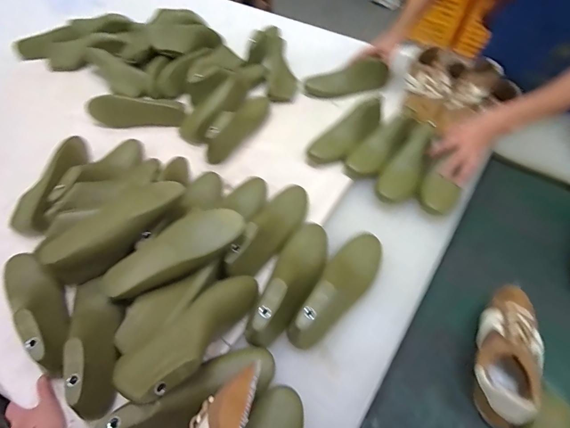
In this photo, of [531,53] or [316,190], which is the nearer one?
[316,190]

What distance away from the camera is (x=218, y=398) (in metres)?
0.428

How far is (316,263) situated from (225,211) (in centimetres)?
20.0

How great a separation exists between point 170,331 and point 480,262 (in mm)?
604

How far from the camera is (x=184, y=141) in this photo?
84.1 cm

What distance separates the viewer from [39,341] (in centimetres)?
46.6

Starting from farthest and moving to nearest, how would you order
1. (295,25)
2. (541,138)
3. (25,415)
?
(295,25) > (541,138) > (25,415)

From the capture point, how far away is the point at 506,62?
2.899ft

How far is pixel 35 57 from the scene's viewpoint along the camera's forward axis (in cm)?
104.8

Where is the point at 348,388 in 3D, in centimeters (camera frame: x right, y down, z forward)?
(9.6, 27.0, 52.8)

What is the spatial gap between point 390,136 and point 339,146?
11.9 cm

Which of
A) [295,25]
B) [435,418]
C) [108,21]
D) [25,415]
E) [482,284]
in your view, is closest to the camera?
[25,415]

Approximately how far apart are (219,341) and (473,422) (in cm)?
42.5

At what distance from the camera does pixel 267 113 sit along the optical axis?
0.929 m

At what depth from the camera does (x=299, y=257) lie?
24.75 inches

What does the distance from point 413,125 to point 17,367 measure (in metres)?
0.907

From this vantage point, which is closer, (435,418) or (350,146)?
(435,418)

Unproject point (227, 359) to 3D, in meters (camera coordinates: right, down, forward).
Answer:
(-0.091, 0.227, 0.514)

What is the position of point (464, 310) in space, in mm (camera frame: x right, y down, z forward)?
(319, 172, 628)

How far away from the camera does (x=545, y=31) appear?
2.588 feet

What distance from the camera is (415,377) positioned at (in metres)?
0.588

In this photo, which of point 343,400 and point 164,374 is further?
point 343,400

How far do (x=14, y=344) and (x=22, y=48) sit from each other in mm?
986
